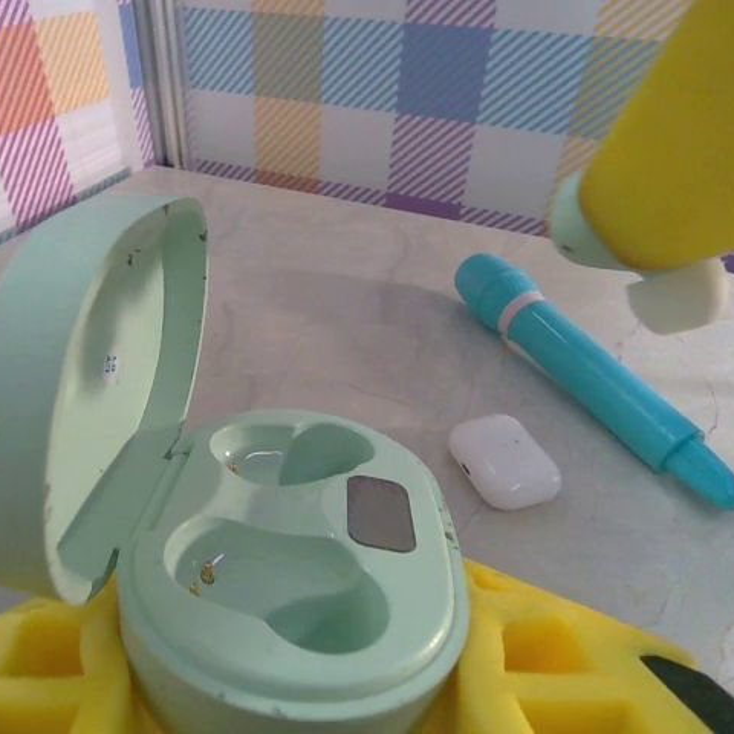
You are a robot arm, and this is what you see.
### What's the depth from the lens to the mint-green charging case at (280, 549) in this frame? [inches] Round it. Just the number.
3

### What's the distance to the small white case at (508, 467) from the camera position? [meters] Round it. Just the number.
0.31

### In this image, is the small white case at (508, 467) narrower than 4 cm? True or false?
False

